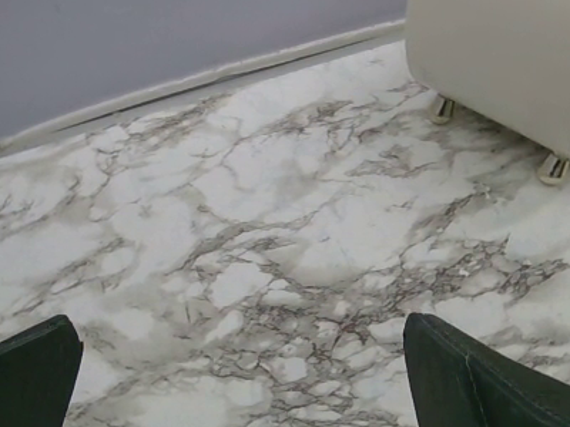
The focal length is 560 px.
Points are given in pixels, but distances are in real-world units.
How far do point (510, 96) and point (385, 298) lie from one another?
19.4cm

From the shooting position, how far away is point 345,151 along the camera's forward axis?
587 millimetres

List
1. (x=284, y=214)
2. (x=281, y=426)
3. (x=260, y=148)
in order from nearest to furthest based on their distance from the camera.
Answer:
(x=281, y=426), (x=284, y=214), (x=260, y=148)

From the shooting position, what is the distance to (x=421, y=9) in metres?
0.467

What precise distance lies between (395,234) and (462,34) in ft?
0.584

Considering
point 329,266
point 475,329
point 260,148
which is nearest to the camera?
point 475,329

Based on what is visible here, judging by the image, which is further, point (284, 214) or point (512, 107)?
point (284, 214)

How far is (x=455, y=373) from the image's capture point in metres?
0.108

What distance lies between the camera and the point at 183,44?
2.142 ft

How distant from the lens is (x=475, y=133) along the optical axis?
0.580m

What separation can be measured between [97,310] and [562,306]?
410 millimetres

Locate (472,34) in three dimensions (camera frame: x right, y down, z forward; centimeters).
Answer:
(14.5, -13.8, 44.8)

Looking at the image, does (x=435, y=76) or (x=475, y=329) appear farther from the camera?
(x=435, y=76)

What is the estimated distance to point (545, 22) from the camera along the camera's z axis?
0.400 m

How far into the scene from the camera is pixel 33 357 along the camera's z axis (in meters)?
0.117

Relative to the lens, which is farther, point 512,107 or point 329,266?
point 329,266

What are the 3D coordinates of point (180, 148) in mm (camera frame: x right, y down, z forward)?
(-115, -70, 617)

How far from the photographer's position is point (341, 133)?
0.602 meters

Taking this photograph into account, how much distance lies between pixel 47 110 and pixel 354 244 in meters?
0.405

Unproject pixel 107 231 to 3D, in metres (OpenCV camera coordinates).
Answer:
(-0.181, 0.018, 0.565)

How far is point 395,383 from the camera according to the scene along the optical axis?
44.5cm

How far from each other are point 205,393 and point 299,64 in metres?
0.401

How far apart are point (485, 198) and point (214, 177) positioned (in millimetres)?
269
